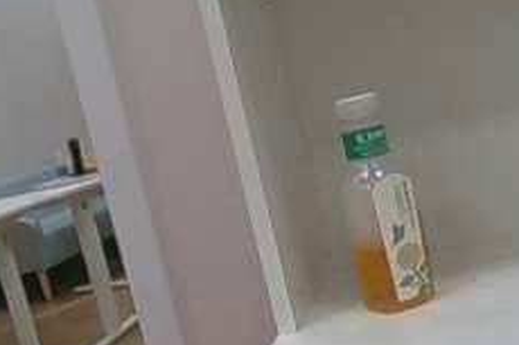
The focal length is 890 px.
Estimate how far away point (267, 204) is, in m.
0.799
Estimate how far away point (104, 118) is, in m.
1.058
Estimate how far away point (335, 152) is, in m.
1.015
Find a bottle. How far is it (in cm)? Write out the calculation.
Location: (393, 262)
Edges: (360, 96), (400, 309)
Size in the image = √((400 − 360)² + (309 − 96)²) = 217 px
True size ≈ 19.5 cm
Depth = focal length × true size / size in the image = 890 × 19.5 / 217 = 80.0 cm
